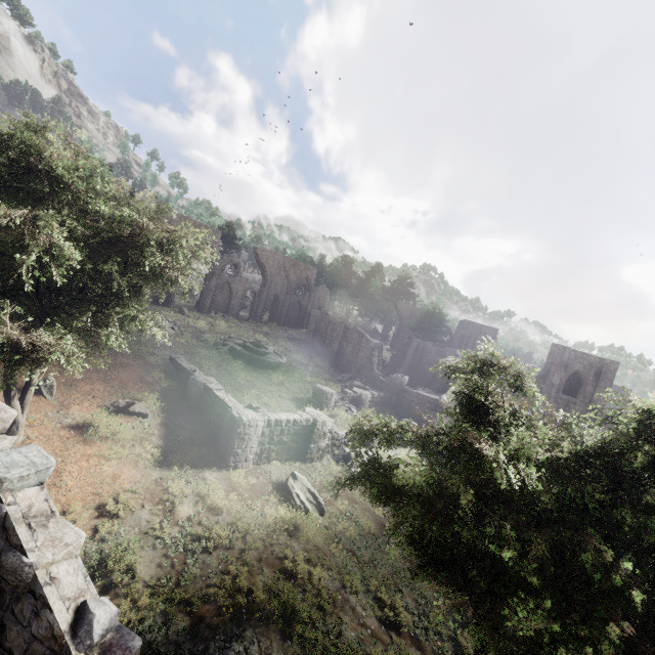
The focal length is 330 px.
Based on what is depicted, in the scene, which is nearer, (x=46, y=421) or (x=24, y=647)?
(x=24, y=647)

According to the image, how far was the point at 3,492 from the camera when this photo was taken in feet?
17.1

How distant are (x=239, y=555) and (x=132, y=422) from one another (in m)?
7.88

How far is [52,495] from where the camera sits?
10.2m

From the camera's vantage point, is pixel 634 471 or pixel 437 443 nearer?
pixel 634 471

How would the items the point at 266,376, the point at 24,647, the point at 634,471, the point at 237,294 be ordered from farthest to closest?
the point at 237,294 > the point at 266,376 > the point at 634,471 > the point at 24,647

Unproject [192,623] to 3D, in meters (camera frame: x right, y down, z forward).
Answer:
(-3.51, 7.73, 8.54)

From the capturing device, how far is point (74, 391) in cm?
1509

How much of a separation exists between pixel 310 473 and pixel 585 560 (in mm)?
13469

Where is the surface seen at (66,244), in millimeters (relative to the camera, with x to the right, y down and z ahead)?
(-5913, -1886, 7406)

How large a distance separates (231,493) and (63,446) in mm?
6414

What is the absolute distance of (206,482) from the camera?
13453 mm

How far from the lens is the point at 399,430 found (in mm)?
9695

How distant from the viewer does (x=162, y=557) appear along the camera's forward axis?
9.86 metres

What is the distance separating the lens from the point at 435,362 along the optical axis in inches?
1582

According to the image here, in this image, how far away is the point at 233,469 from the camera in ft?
48.9

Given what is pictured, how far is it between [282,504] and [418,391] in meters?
19.8

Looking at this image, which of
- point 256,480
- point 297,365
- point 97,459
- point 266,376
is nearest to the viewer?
point 97,459

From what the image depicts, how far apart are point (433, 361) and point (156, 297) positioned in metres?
32.5

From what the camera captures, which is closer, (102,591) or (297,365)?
(102,591)

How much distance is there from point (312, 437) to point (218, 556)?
25.5 ft

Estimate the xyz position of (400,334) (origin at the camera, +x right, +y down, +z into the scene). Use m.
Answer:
(13.65, 1.24, 61.09)

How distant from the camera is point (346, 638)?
969cm
